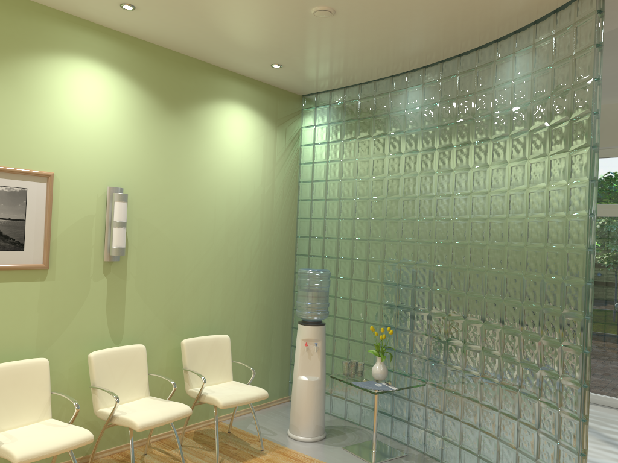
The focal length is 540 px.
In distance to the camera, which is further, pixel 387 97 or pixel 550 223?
pixel 387 97

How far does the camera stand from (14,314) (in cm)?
368

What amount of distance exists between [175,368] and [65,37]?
2808mm

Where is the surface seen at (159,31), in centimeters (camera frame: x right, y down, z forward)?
(-117, -156, 417)

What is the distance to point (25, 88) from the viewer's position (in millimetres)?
3693

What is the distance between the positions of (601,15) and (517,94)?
2.55 ft

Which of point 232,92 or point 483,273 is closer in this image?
point 483,273

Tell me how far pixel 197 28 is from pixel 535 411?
12.0 feet

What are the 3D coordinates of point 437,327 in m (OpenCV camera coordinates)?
(1.08, 0.80, 4.49)

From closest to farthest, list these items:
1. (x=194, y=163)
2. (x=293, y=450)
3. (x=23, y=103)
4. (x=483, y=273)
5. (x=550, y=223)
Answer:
(x=550, y=223) < (x=23, y=103) < (x=483, y=273) < (x=293, y=450) < (x=194, y=163)

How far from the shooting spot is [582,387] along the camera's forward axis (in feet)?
10.2

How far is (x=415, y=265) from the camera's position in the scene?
15.5 feet

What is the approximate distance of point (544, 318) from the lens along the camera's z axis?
11.4 ft

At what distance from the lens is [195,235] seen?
4838 mm

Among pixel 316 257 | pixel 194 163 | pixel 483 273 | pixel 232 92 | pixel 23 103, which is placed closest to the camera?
pixel 23 103

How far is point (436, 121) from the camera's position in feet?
15.1

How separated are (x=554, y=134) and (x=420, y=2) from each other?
3.99ft

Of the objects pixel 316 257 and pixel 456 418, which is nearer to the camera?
pixel 456 418

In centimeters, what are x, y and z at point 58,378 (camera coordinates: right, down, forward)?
(-183, 108, 393)

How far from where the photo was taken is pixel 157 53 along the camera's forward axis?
448 centimetres

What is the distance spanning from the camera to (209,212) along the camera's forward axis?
16.2 feet

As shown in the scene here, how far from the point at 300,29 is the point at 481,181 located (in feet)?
5.90

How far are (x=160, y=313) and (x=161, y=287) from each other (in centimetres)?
23
